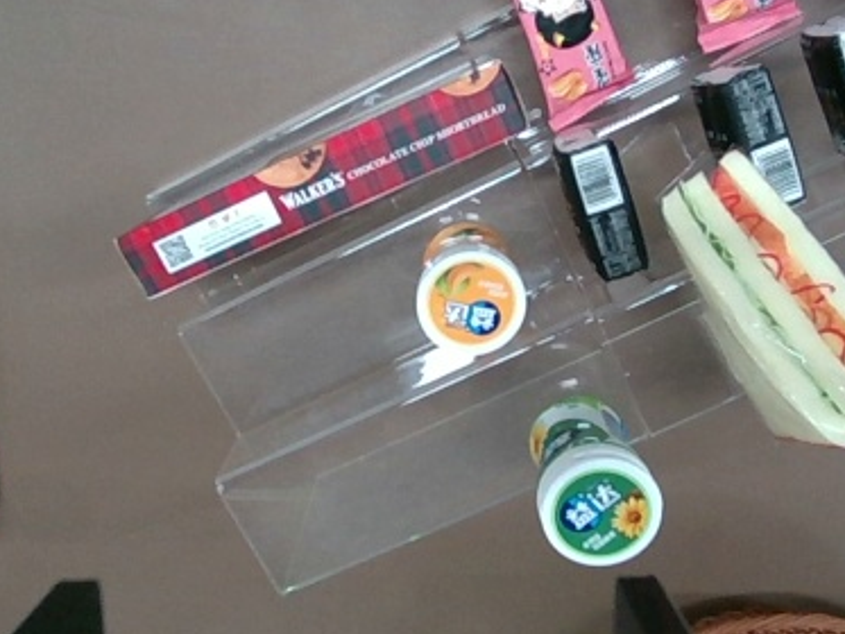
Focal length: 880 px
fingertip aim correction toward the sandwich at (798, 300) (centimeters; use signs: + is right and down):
[+17.6, -1.7]
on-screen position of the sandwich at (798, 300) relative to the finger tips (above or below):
above
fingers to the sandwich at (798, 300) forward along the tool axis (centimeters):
23.8
